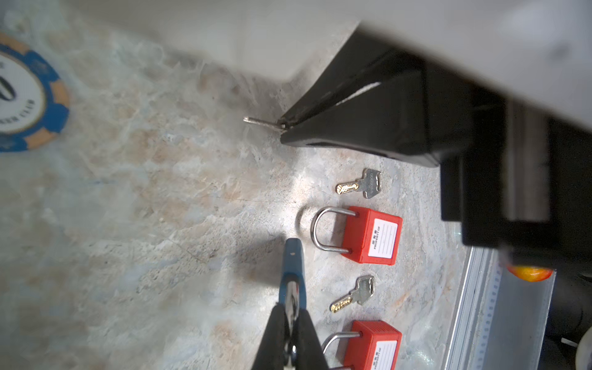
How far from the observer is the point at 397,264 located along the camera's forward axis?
210mm

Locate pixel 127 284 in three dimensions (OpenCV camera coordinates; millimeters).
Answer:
(-77, 40, 101)

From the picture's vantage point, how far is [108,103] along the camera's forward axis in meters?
0.093

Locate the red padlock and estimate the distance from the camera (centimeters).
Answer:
(372, 235), 15.6 centimeters

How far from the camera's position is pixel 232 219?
0.124 m

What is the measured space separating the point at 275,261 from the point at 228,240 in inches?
1.42

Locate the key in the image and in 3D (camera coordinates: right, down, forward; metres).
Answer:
(368, 184), at (0.072, -0.009, 0.178)

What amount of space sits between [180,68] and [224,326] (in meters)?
0.137

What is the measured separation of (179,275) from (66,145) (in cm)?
7.4

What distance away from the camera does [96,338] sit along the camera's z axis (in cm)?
9.7

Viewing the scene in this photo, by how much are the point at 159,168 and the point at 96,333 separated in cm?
7.8

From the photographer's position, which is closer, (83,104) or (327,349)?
(83,104)

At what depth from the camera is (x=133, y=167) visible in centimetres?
9.9

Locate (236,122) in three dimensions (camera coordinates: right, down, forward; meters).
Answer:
(-0.029, -0.040, 0.120)

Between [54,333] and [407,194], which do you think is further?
[407,194]

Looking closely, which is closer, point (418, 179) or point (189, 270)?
point (189, 270)

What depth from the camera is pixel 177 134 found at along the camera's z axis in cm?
10.7

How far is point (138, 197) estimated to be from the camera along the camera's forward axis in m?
0.101

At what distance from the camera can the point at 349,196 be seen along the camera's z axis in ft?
0.555
